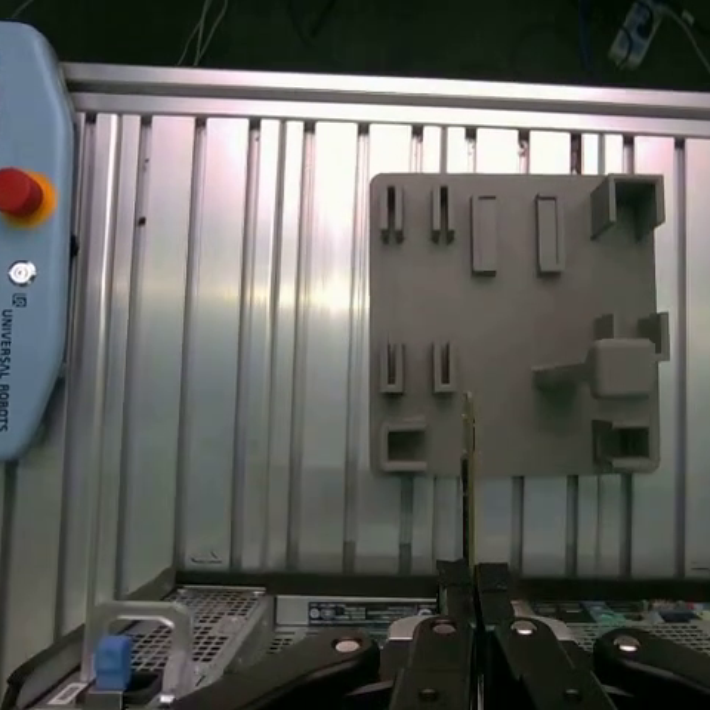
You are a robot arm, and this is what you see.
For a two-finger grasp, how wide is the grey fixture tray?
Close to 7.9 inches.

